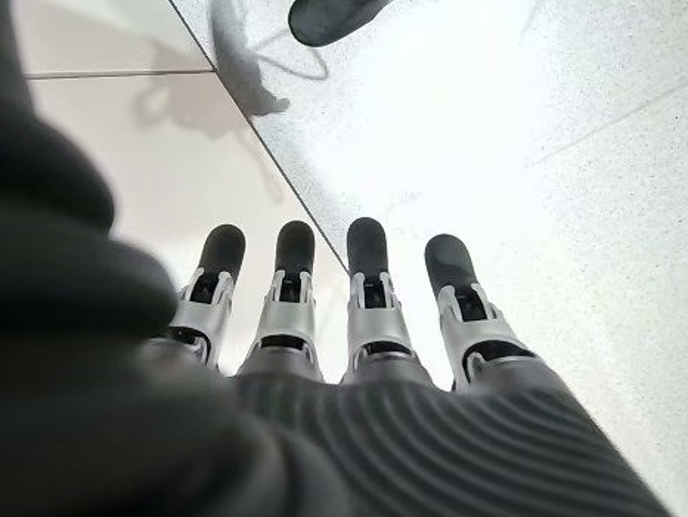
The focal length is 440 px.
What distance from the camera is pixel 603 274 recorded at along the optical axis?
0.608m

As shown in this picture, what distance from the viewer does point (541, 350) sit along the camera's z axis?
64.9 centimetres

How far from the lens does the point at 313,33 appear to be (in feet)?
1.575

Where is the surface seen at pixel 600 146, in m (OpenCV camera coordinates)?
(0.295, -0.131, 0.547)

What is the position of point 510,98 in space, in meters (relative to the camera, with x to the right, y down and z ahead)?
(0.189, -0.184, 0.525)

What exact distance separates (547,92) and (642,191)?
171 mm

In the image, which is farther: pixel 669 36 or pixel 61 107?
pixel 669 36

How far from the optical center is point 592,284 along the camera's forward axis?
61.3 cm

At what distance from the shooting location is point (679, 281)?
2.005 feet

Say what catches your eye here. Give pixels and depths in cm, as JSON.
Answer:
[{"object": "speckled pale floor", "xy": [597, 108], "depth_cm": 53.0}]

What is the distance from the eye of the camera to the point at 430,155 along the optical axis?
1.800 ft

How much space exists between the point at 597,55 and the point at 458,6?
161 mm

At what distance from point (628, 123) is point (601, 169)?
55 millimetres

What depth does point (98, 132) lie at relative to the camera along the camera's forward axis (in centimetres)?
21.8

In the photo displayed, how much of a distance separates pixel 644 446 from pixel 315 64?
27.88 inches

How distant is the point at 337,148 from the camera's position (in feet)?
1.780

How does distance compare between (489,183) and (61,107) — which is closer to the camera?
(61,107)
